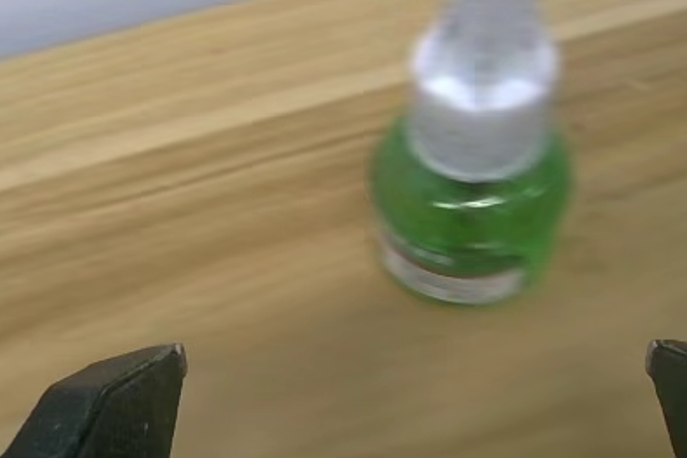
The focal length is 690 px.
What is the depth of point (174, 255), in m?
0.184
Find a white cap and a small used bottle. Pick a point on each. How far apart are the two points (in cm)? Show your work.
White cap: at (486, 68), depth ≈ 11.8 cm
Small used bottle: at (470, 171), depth ≈ 13.5 cm
Difference across the image ≈ 1.4 cm
Depth difference = 13.5 − 11.8 = 1.7 cm
Total distance = √(difference across the image² + depth difference²) = √(1.4² + 1.7²) = 2.2 cm
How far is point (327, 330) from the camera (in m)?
0.168
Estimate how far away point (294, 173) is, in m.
0.196
